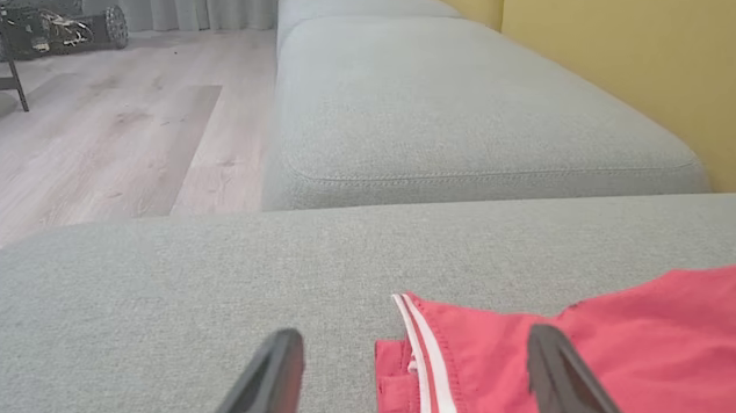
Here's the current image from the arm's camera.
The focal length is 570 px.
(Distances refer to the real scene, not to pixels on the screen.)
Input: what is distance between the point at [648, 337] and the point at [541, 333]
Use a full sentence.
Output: The real-world distance between the point at [648, 337] and the point at [541, 333] is approximately 0.190 meters.
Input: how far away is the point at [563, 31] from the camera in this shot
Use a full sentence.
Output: The camera depth at the point at [563, 31] is 1.236 meters.
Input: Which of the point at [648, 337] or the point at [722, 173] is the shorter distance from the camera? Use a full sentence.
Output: Of the point at [722, 173] and the point at [648, 337], the one nearer the lens is the point at [648, 337].
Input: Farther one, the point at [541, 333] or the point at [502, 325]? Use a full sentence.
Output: For the point at [541, 333] versus the point at [502, 325], the deeper object is the point at [502, 325].
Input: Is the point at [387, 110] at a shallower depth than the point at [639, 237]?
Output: nope
